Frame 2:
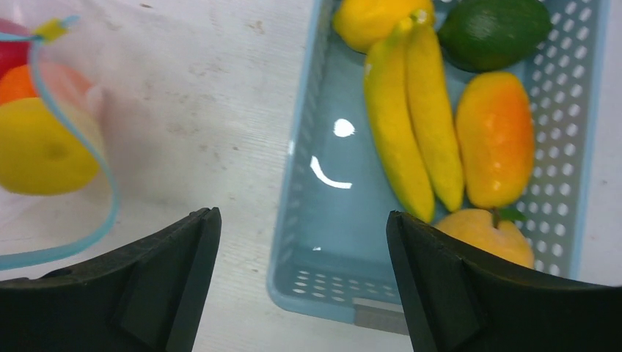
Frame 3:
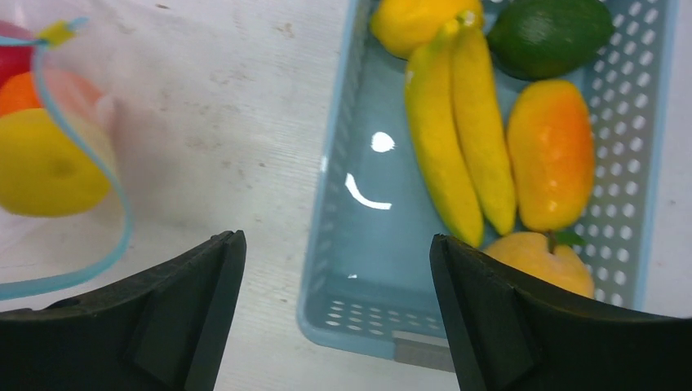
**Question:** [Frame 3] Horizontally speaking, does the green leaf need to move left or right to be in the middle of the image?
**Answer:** Left

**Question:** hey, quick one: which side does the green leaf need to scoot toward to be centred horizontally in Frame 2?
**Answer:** Left

